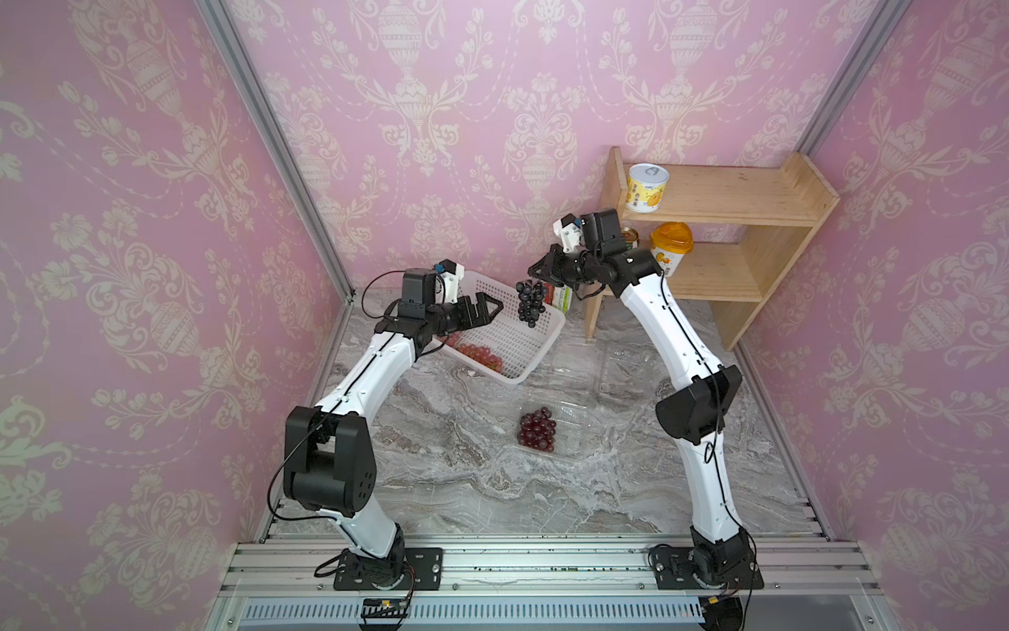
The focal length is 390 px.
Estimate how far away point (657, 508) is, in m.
0.830
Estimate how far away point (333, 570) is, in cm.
74.5
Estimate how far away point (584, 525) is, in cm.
80.9
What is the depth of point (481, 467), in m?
0.884
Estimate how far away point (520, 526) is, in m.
0.807
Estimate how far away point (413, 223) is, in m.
1.076
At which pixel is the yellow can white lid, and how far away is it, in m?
(646, 183), 0.728 m
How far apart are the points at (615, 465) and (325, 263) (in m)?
0.958
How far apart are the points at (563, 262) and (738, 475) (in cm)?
62.2
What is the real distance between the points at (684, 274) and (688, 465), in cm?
50.1
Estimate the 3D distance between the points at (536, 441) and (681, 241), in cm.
55.7
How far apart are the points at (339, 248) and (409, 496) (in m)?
0.728
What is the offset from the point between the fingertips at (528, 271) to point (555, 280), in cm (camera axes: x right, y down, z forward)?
4.9, 2.8, -8.3
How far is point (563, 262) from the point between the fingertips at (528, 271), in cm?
11.1
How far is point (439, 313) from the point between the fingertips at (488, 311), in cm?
15.3
